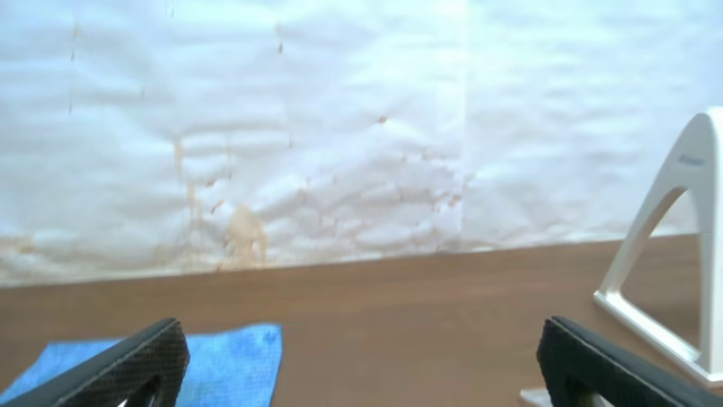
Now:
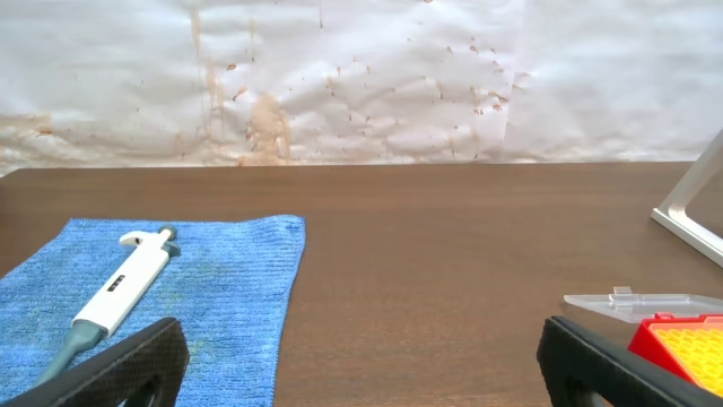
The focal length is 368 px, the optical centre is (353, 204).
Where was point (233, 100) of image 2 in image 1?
[211, 212]
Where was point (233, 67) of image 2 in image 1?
[211, 184]
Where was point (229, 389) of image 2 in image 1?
out of view
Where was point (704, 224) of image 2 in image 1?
[639, 304]
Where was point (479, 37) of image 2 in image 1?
[429, 148]
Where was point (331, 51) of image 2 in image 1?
[300, 166]
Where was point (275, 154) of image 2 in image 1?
[251, 258]
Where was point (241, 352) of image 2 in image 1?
out of view
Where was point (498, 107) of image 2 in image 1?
[453, 205]
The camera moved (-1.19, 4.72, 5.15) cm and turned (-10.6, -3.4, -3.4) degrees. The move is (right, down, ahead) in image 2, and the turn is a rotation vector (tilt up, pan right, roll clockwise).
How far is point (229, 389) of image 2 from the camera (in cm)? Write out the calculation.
In image 1: out of view, so can't triangulate
Depth by eye ≈ 26.1 cm
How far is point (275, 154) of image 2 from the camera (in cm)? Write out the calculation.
In image 1: (251, 258)
Lens distortion: small
Corrected for the turn = (251, 258) rotated by (10.6, 3.4, 3.4) degrees = (274, 184)
Shift in y = 184 − 154 = 30 px
Pixels from centre = 184 − 204 = -20 px
Depth = (focal length × move down − pixels from centre × move ahead) ÷ shift = (368 × 4.72 − (-20) × 5.15) ÷ 30 = (1736.96 − (-103)) ÷ 30 = 1839.96 ÷ 30 = 61.3 cm
